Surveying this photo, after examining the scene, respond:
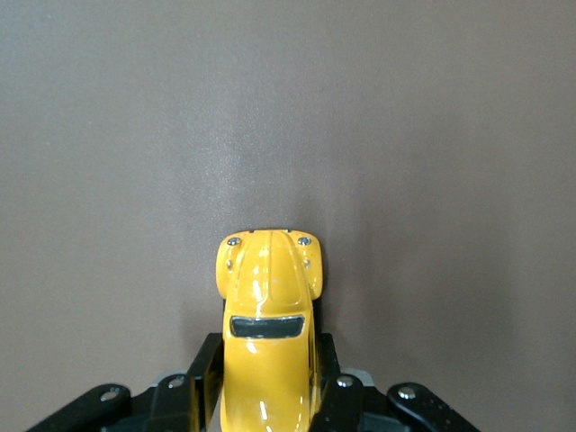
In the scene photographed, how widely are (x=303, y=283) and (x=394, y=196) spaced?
0.058m

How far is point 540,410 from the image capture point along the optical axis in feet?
0.516

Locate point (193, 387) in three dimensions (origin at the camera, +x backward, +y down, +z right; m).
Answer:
(-0.116, 0.056, -0.033)

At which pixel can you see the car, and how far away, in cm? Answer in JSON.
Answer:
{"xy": [268, 307], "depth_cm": 14.0}

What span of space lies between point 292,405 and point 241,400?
20 millimetres

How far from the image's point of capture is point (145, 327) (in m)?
0.163

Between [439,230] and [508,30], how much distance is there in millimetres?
96

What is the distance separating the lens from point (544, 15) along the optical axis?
0.156 metres

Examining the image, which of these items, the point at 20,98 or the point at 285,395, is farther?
the point at 20,98

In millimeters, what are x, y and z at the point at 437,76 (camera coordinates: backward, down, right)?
(-158, -66, 67)

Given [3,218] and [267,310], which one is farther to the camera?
[3,218]

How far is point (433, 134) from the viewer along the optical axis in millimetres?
158

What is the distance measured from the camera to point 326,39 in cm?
16.0

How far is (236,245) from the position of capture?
0.494ft

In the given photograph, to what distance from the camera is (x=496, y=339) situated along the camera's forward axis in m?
0.158

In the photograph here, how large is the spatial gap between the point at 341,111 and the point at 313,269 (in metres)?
0.073

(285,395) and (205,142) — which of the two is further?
(205,142)

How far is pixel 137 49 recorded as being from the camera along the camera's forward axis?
6.41 inches
